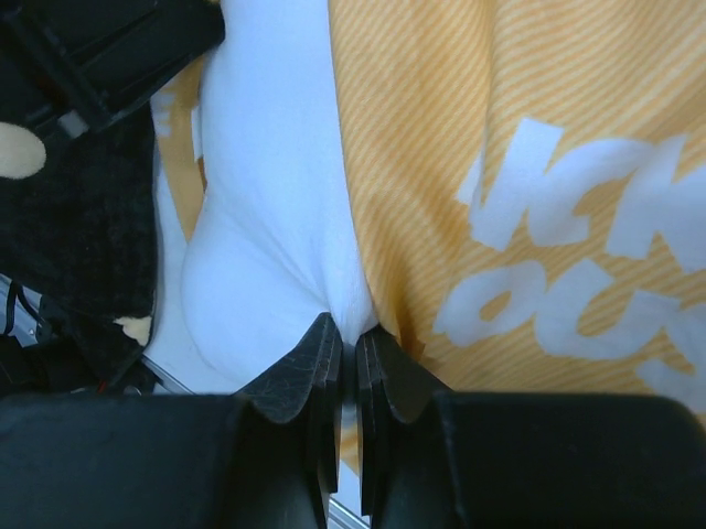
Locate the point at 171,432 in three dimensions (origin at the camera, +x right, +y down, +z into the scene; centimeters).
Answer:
(-1.3, 1.1, 3.0)

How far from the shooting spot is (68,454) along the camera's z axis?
29 millimetres

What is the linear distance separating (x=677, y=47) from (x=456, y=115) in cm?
5.2

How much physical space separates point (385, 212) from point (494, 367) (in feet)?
0.191

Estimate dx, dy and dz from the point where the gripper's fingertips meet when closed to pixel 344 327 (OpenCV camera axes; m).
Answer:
(0.000, -0.001, -0.017)

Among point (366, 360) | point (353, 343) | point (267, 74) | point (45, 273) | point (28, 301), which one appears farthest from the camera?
point (28, 301)

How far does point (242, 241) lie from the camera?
19.9cm

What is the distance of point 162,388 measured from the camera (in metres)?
0.457

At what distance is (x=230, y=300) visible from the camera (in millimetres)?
211

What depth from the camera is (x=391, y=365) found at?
93 millimetres

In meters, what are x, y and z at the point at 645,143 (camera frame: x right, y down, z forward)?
(0.068, -0.030, 0.100)

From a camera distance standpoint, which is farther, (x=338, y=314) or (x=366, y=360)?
(x=338, y=314)

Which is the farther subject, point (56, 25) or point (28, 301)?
point (28, 301)

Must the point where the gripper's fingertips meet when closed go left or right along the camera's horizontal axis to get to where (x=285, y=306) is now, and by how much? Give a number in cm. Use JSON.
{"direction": "left", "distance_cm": 2.8}

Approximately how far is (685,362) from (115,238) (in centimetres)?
42.4

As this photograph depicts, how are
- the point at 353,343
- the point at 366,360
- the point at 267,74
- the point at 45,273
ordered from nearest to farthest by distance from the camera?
1. the point at 366,360
2. the point at 353,343
3. the point at 267,74
4. the point at 45,273

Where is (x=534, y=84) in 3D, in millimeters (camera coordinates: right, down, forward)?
(44, -46, 106)

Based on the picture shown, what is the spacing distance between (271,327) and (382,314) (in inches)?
3.21

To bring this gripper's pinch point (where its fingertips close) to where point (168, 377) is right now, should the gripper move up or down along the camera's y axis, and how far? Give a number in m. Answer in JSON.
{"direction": "down", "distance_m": 0.093}

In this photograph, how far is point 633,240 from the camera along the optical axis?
110mm

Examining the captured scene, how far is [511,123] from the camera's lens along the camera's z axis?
10.7 centimetres

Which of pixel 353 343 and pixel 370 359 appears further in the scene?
pixel 353 343

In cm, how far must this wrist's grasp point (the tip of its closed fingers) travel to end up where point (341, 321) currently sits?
1.7

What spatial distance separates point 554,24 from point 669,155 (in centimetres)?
4.3

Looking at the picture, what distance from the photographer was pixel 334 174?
0.468ft

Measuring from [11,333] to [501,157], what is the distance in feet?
2.194

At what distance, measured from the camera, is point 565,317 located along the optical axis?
121 mm
